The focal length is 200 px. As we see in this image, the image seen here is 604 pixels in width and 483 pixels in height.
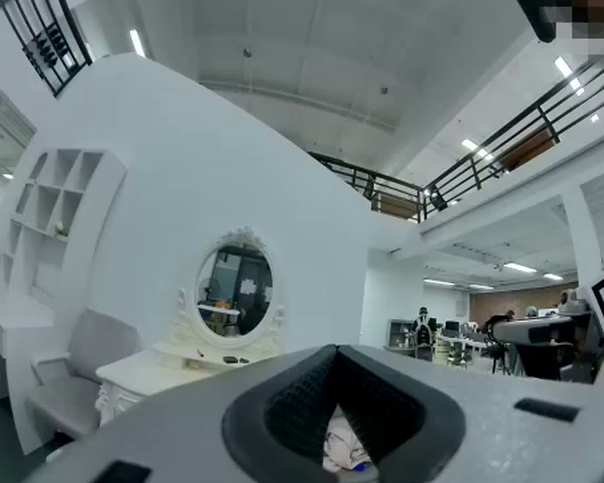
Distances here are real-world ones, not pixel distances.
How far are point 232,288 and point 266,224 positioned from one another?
0.449 m

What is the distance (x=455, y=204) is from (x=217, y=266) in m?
3.248

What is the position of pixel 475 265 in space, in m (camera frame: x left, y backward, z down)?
(-4.182, -3.795, 0.556)

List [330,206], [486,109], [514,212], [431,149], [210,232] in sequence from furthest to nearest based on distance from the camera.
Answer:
1. [431,149]
2. [486,109]
3. [514,212]
4. [330,206]
5. [210,232]

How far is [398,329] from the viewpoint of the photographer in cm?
370.1

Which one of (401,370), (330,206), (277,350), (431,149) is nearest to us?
(401,370)

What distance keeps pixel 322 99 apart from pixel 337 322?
532.5cm

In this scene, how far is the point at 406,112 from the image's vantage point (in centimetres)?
415.0

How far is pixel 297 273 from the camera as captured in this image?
4.068 ft

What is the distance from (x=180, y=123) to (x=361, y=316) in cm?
203.3

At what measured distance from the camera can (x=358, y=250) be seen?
4.452ft

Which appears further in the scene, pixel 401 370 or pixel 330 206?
pixel 330 206

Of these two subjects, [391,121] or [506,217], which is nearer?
[506,217]

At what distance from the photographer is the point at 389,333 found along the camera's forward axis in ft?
11.834

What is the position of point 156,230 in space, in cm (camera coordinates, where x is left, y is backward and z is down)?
(94.3, -118.7, -7.5)

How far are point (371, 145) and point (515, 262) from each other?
4948 mm

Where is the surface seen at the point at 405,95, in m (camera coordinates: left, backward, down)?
(-2.284, -3.748, -3.485)

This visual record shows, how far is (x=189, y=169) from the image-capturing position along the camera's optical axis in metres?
1.328

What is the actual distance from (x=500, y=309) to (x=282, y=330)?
22.424 ft

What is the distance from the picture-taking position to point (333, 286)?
125.9 centimetres

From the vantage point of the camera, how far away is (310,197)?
4.613 ft

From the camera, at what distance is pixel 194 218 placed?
123.8 cm
